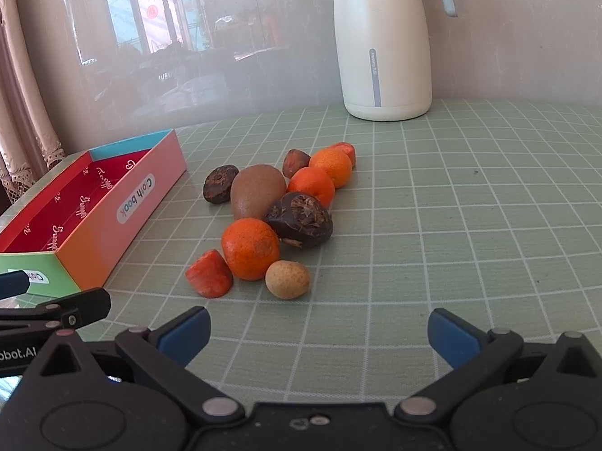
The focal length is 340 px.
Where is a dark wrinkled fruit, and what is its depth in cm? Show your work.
Location: (301, 223)
Endpoints: (281, 197), (319, 244)
Size in the image = √((319 - 281)² + (244 - 197)²) = 60 px
Physical size ≈ 4.3 cm
Depth = focal length · physical size / size in the image = 340 · 4.3 / 60 = 24.4 cm
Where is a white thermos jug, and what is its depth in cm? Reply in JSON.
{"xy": [382, 31], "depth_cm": 35.7}
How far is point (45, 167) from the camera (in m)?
0.640
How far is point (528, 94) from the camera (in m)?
0.469
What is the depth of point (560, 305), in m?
0.169
